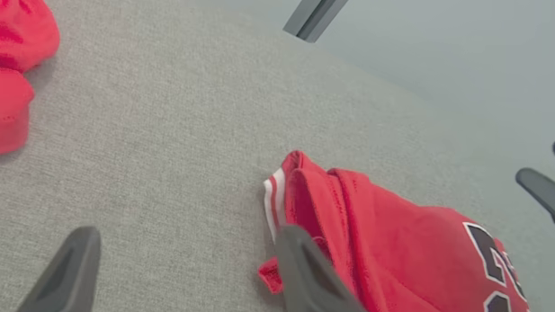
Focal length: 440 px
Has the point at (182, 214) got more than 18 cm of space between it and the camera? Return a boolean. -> true
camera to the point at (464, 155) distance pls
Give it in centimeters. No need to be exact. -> 51 cm
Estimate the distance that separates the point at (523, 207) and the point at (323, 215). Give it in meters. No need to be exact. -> 0.35 m
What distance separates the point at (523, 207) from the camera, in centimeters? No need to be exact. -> 50 cm
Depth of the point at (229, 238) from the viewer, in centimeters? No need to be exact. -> 25 cm
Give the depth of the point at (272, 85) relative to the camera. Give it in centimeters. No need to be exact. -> 38 cm
